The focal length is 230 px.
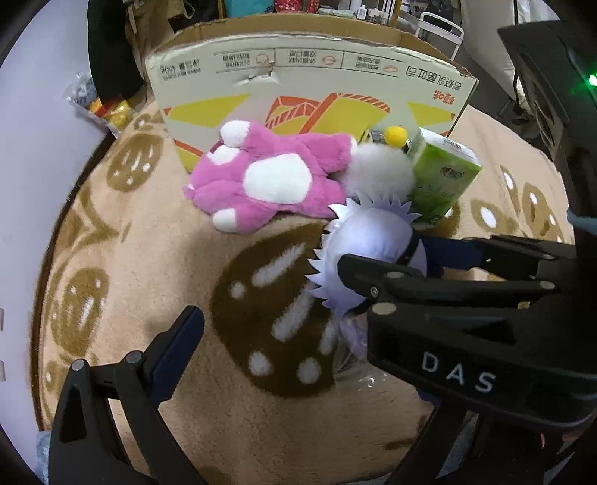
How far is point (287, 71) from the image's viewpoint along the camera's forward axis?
110 mm

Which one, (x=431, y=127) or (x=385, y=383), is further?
(x=431, y=127)

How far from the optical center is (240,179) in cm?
13.8

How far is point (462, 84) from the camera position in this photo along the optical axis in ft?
0.360

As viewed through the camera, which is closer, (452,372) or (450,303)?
(452,372)

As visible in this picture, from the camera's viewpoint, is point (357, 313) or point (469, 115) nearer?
point (357, 313)

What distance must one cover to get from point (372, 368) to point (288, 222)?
120mm

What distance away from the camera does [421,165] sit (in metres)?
0.129

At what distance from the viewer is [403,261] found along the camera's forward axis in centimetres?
11.7

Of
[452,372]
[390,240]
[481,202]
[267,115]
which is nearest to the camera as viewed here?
[452,372]

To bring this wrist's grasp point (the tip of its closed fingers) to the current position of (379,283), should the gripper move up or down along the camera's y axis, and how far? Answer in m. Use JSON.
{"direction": "up", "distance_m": 0.018}

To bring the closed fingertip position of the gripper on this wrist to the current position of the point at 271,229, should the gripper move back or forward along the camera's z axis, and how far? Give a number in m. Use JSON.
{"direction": "forward", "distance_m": 0.036}

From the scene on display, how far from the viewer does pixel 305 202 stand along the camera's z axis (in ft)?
0.483

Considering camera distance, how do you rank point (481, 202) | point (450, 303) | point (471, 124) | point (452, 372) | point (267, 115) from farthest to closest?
point (471, 124) > point (481, 202) > point (267, 115) > point (450, 303) > point (452, 372)

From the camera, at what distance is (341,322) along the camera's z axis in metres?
0.140

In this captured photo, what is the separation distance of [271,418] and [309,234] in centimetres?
13.2

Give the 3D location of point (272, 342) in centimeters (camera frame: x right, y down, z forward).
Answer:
(-1.5, 6.4, 13.8)

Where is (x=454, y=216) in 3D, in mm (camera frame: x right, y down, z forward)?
(153, -26, 183)

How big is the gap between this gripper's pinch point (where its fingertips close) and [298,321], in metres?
0.021

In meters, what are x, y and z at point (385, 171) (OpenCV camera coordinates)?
(0.056, -0.045, 0.132)

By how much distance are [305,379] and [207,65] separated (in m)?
0.202

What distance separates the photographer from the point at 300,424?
11.6 cm

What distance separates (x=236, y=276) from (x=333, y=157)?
0.102 metres

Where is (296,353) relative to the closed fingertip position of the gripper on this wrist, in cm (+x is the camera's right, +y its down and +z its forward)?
(0.1, 3.6, 0.6)

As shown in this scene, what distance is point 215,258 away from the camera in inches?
6.21

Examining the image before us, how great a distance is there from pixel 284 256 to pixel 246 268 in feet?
0.090

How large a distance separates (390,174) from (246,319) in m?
0.131
